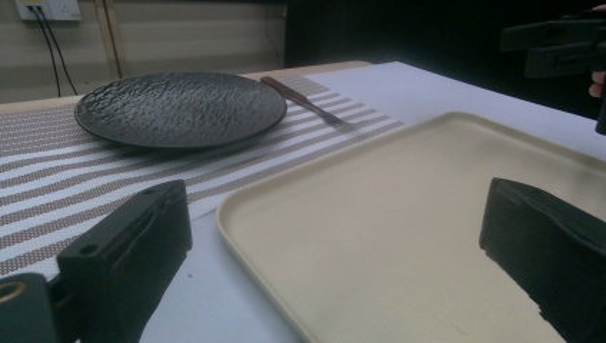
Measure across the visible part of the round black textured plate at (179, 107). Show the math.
Physical span ≈ 20.5 cm
Edge pixels: (75, 110), (286, 110)
Span in pixels = 286 - 75 = 211 px
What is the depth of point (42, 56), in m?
1.12
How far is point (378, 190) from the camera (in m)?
0.26
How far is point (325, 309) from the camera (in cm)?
16.7
